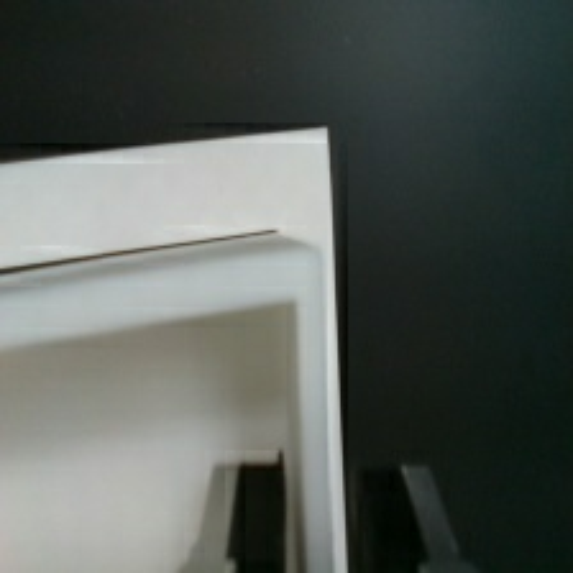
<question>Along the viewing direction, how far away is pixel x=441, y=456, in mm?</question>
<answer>192mm.</answer>
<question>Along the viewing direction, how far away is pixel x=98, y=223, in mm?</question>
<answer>145mm.</answer>
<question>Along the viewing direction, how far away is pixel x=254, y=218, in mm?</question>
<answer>150mm.</answer>
